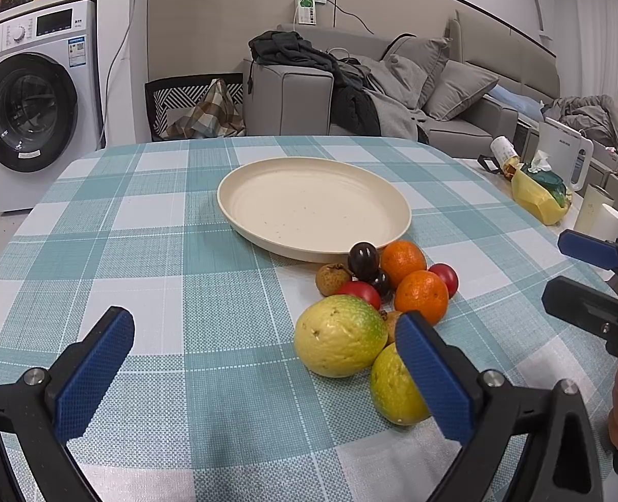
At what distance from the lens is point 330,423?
0.516 ft

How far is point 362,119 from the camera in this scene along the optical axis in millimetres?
1038

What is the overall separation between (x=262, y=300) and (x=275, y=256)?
0.05 metres

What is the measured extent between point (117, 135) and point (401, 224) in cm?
114.0

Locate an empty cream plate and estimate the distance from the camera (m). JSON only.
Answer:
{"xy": [314, 205], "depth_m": 0.338}

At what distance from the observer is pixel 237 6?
3.958 feet

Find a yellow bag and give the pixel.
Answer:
[538,200]

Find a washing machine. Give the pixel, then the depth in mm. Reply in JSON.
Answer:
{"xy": [28, 103], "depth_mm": 816}

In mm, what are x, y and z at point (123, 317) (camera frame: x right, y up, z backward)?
(-62, -24, -92)

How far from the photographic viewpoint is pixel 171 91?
1.33 metres

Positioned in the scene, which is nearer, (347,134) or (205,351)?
(205,351)

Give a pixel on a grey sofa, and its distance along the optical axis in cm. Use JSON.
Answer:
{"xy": [461, 135], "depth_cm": 125.3}

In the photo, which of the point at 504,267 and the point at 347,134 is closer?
the point at 504,267

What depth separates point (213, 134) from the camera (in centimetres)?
139.6

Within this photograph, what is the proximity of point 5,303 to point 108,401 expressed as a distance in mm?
139

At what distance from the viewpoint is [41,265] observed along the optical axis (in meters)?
0.21

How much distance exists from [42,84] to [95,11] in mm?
362

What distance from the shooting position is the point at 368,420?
0.16m

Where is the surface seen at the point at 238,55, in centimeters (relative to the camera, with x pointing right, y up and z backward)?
(-34.1, 101.8, -137.8)

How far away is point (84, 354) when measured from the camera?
0.07 meters

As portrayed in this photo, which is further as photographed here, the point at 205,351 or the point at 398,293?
the point at 398,293
